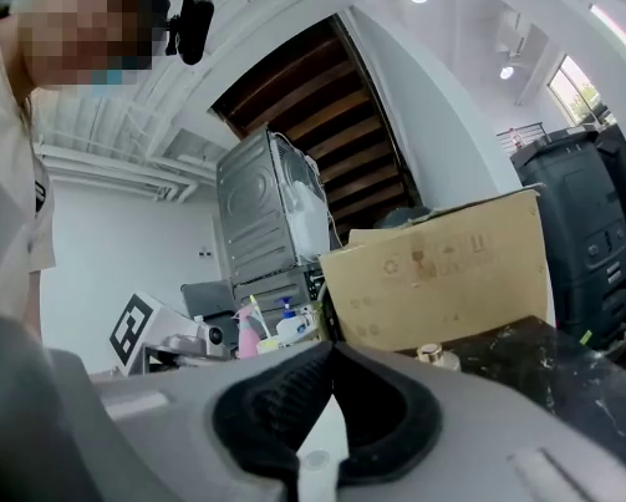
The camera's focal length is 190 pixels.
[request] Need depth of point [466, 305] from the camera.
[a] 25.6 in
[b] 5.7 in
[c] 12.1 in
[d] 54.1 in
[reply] c
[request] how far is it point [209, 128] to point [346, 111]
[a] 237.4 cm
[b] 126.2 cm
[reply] b
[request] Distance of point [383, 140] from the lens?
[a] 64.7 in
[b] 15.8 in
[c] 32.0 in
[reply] a
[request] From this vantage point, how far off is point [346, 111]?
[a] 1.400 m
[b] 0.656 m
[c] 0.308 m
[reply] a
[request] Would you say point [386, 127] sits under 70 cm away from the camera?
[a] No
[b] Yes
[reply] a
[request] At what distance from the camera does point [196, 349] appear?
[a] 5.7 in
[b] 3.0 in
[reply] a
